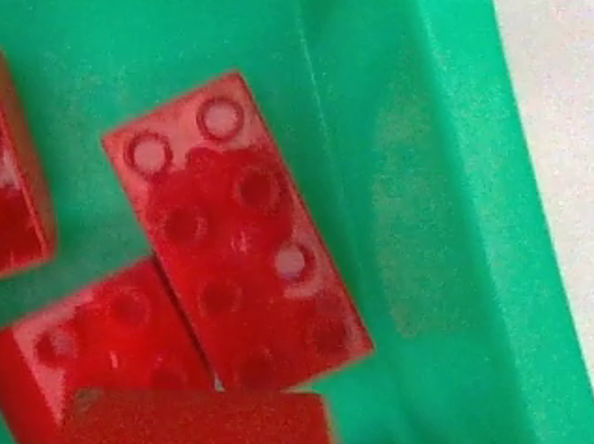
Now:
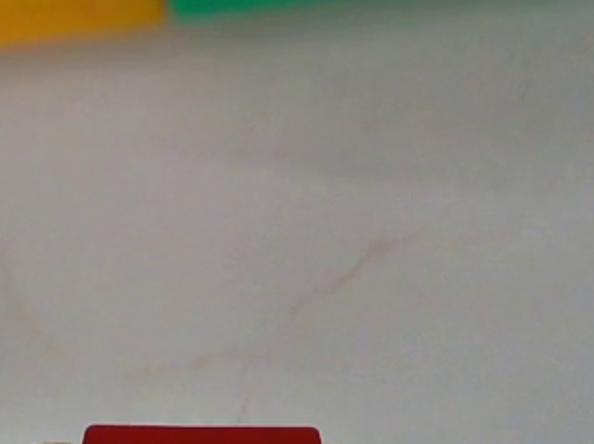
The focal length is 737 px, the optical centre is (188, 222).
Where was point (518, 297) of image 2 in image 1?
out of view
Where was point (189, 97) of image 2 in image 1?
out of view
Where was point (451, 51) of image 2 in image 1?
out of view
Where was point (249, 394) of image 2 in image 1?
out of view
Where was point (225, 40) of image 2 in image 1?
out of view
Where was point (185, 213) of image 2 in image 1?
out of view
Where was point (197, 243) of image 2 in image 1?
out of view
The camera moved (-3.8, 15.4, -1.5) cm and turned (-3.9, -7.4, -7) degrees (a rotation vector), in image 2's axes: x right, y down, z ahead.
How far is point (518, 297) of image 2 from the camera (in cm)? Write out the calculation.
Match in image 1: out of view, so can't triangulate
Estimated depth ~ 19.3 cm
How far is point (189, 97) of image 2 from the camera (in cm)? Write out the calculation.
Match in image 1: out of view, so can't triangulate
Estimated depth ~ 20.5 cm
